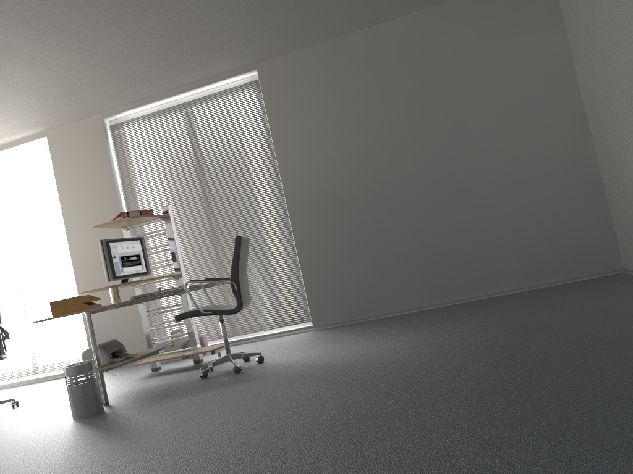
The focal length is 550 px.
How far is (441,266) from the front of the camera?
219 inches

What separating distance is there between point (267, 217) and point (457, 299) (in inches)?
87.0

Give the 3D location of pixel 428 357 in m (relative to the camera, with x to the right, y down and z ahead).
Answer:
(0.68, 0.73, 3.33)

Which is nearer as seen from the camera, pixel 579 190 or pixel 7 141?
pixel 579 190

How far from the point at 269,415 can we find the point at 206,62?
13.4 ft

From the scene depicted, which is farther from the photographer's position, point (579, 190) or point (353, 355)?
point (579, 190)

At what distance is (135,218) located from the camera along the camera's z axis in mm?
5005

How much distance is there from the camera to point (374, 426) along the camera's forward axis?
2235 mm

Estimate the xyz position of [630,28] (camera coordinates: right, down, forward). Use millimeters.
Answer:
(2129, -1420, 3721)

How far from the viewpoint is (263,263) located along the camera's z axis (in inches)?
241

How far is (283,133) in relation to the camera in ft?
19.6

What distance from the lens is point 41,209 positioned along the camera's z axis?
6956 mm

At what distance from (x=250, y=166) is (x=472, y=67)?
2562mm

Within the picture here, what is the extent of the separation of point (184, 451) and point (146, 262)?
9.91 feet

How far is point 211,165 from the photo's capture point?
6253 millimetres

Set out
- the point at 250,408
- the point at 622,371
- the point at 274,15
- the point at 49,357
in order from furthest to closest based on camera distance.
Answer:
the point at 49,357
the point at 274,15
the point at 250,408
the point at 622,371

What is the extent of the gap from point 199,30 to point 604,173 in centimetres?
394

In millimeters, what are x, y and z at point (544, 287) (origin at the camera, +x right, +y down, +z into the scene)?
(2202, 487, 5298)

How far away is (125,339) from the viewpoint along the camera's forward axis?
647cm

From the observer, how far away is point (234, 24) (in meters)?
5.00

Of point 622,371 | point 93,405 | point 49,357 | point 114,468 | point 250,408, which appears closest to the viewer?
point 622,371

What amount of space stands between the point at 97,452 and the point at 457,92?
4.50m

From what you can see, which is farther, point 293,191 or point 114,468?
point 293,191
